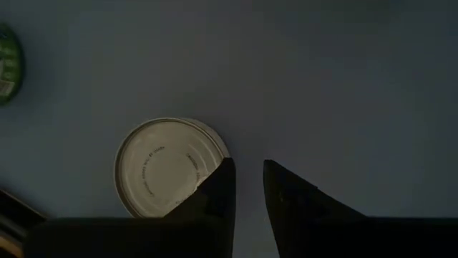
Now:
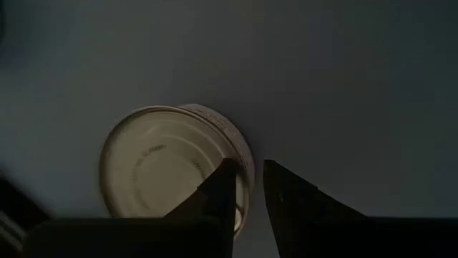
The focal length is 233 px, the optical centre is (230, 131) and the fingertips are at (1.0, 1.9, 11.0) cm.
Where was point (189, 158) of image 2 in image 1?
[184, 153]
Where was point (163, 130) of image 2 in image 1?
[165, 135]
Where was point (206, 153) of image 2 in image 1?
[198, 149]
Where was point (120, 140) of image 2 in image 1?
[132, 144]
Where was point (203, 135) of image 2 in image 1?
[197, 137]
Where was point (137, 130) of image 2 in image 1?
[145, 136]
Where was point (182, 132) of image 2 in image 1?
[180, 136]
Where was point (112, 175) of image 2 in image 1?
[125, 172]
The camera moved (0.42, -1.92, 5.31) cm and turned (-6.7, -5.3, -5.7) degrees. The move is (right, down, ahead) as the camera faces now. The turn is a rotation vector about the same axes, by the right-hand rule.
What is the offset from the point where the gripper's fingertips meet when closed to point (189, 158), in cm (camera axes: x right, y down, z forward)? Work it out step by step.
Match in image 1: (184, 153)
Lens distortion: small
With the camera's turn undone = (184, 153) rotated by (6.7, 5.3, 5.7) degrees = (206, 122)
Disparity in y = 122 - 158 = -36 px
Pixels from centre = 122 - 131 = -9 px
Depth = (focal length × move down - pixels from centre × move ahead) / disparity = (233 × (-1.92) - (-9) × 5.31) / (-36) = (-447.36 - (-47.79)) / (-36) = -399.57 / (-36) = 11.1 cm
Right of the camera = (x - centre x) × depth / focal length = (189 - 230) × 11.1 / 233 = -2.0 cm
Down from the camera = (y - centre y) × depth / focal length = (158 - 131) × 11.1 / 233 = 1.3 cm
From the fingertips = (right, down, depth) - fingertips = (-2.0, 1.3, 11.1) - (1.0, 1.9, 11.0) = (-3.0, -0.6, 0.1) cm
Between the fingers? maybe
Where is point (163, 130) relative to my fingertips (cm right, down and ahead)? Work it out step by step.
Match in image 1: (165, 135)
Lens distortion: small
With the camera's turn undone = (165, 135) rotated by (6.7, 5.3, 5.7) degrees = (189, 103)
Disparity in y = 103 - 130 = -27 px
Pixels from centre = 103 - 131 = -28 px
Depth = (focal length × move down - pixels from centre × move ahead) / disparity = (233 × (-1.92) - (-28) × 5.31) / (-27) = (-447.36 - (-148.68)) / (-27) = -298.68 / (-27) = 11.1 cm
Right of the camera = (x - centre x) × depth / focal length = (163 - 230) × 11.1 / 233 = -3.2 cm
Down from the camera = (y - centre y) × depth / focal length = (130 - 131) × 11.1 / 233 = 0.0 cm
From the fingertips = (right, down, depth) - fingertips = (-3.2, 0.0, 11.1) - (1.0, 1.9, 11.0) = (-4.2, -1.9, 0.1) cm
Between the fingers? no
